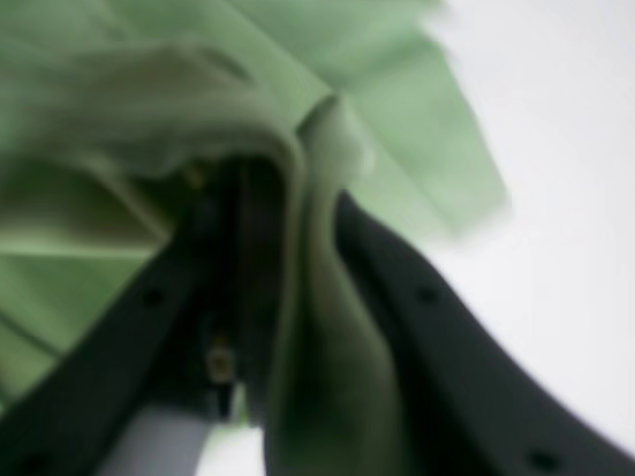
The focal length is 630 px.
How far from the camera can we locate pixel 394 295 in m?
0.084

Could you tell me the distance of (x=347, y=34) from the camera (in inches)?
13.00

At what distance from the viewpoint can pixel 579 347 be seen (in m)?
0.385

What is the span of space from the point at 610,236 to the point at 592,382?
0.311 ft

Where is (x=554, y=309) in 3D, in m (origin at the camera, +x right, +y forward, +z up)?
(0.139, 0.378, -0.042)

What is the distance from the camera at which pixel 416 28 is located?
1.160 feet

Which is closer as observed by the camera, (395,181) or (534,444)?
(534,444)

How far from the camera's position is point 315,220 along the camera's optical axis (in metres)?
0.099

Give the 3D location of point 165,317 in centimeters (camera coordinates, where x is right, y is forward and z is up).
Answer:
(-1.9, 8.0, -1.0)

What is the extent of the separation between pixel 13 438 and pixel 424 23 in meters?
0.340

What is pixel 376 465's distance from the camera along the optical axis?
8.0 cm

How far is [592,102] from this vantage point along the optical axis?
1.395 ft

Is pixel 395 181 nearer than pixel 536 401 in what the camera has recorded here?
No

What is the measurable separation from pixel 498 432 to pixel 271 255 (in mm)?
47

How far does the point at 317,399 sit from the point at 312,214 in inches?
1.14

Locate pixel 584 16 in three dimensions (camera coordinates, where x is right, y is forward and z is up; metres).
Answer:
(0.180, 0.434, 0.150)

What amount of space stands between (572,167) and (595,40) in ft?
0.327

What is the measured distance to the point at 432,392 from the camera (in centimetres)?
7.0

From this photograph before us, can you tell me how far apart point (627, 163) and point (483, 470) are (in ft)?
1.409

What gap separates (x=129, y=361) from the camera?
72 millimetres
